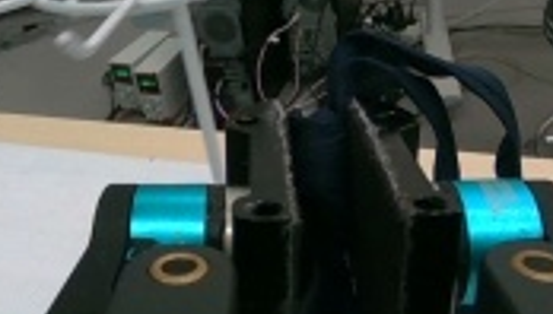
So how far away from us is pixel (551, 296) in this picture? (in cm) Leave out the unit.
6.6
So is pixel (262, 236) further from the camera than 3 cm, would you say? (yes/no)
Yes
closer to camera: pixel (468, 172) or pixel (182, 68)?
pixel (468, 172)
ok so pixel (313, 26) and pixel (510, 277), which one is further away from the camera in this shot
pixel (313, 26)
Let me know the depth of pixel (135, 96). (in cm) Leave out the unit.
193.6
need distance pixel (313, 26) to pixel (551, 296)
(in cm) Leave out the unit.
179.0
